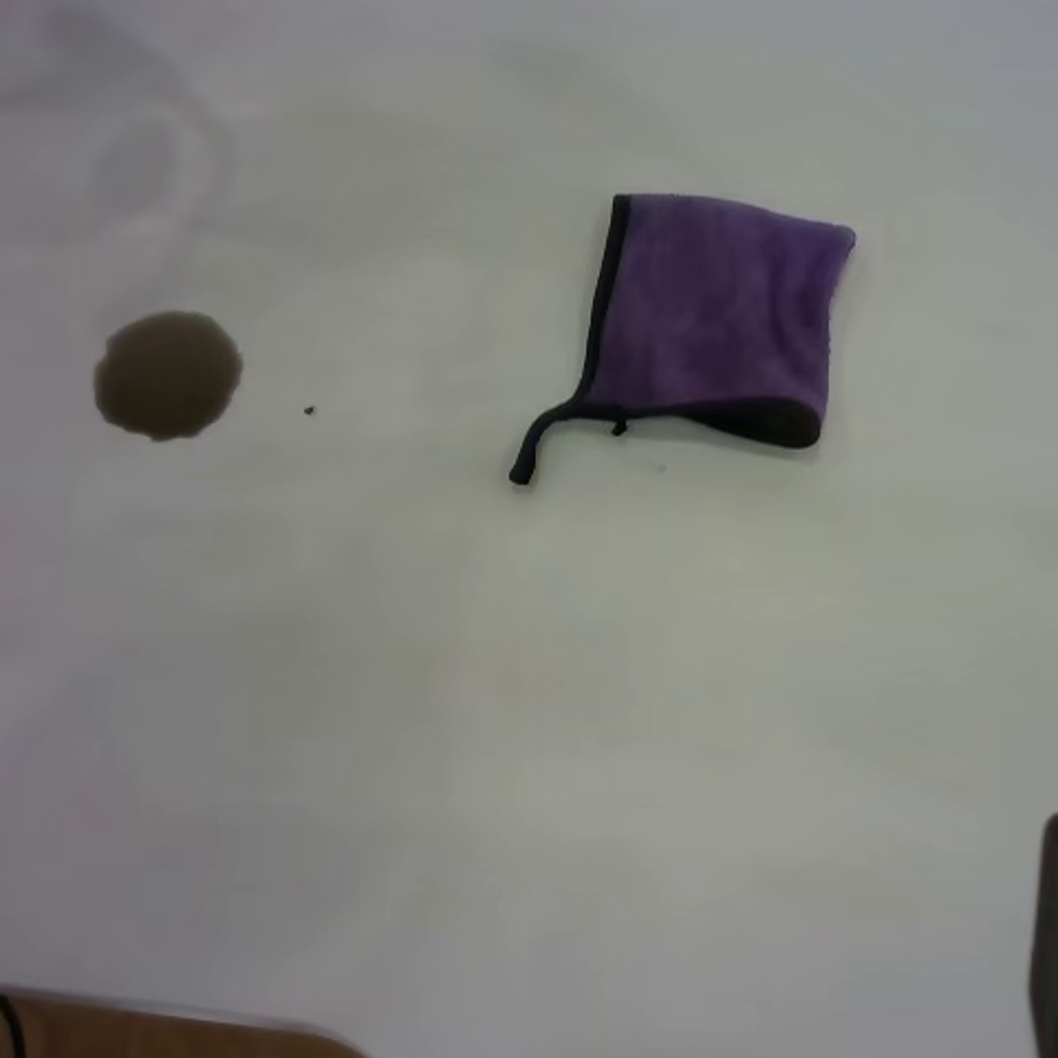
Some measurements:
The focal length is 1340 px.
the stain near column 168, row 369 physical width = 2.3in
